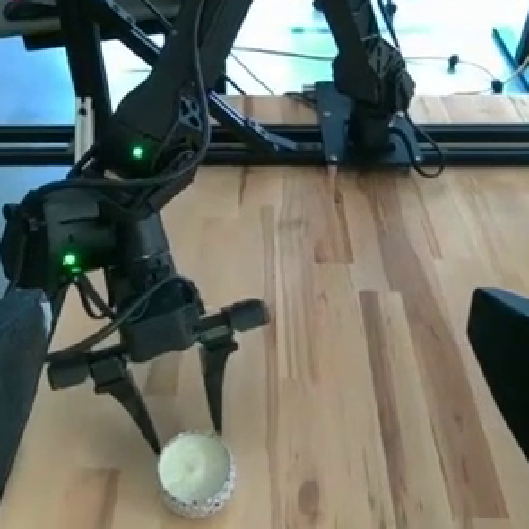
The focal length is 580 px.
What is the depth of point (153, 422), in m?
0.52
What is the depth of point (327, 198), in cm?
74.6
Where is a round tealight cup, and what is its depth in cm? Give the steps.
Pixel: (194, 461)
Edge pixels: (158, 475), (234, 475)
Size in pixels = 234 − 158 = 76 px
Real size ≈ 6.0 cm
Depth = focal length × real size ÷ size in pixels = 580 × 6.0 ÷ 76 = 45.8 cm
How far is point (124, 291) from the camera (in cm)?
45.9
